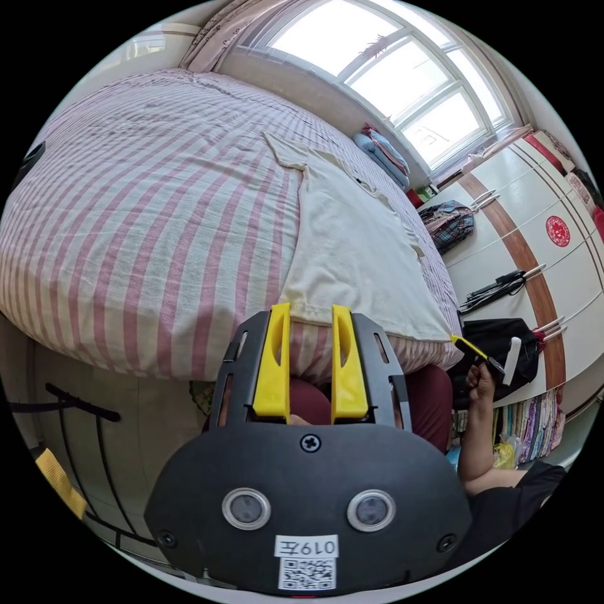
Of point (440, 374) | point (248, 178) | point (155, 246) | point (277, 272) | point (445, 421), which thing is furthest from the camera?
point (440, 374)

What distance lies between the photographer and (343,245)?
0.42 metres

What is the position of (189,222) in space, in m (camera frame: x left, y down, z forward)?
(0.177, -0.128, 0.221)

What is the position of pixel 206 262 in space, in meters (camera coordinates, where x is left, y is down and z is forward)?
(0.141, -0.062, 0.227)

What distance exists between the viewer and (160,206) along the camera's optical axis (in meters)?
0.19

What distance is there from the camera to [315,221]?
1.287 ft

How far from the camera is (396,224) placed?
80.4 centimetres

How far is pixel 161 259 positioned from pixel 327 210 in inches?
16.47

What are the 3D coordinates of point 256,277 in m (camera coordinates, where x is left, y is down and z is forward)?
(0.074, -0.044, 0.267)

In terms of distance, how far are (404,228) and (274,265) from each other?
95.3 cm

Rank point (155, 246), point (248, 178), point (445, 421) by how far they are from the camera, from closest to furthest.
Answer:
point (155, 246) → point (248, 178) → point (445, 421)

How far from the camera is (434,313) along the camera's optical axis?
24.80 inches

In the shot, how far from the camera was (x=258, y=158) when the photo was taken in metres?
0.40

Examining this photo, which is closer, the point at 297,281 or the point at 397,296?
the point at 297,281

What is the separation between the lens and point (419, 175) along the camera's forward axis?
2.14 m

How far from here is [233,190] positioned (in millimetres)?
303

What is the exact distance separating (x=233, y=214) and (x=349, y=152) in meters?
1.41

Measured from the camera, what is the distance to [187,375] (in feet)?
0.71

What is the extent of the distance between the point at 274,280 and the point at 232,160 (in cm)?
36.0

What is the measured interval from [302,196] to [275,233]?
179mm

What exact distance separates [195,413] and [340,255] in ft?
3.22

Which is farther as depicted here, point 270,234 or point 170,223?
point 270,234
